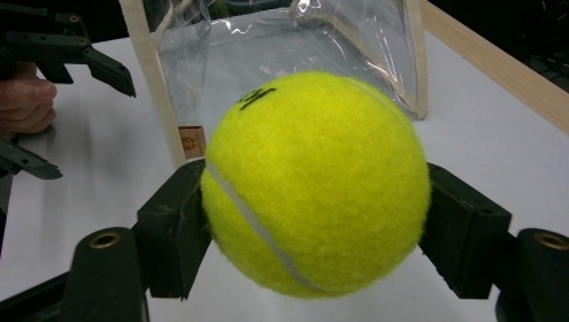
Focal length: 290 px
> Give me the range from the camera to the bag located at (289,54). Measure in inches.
14.4in
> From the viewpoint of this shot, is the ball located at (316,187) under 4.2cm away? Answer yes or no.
No
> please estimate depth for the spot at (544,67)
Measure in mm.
1388mm
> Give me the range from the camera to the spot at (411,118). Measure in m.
0.301m
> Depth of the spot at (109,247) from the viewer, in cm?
6.1cm
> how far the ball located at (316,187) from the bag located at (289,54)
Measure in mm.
331mm
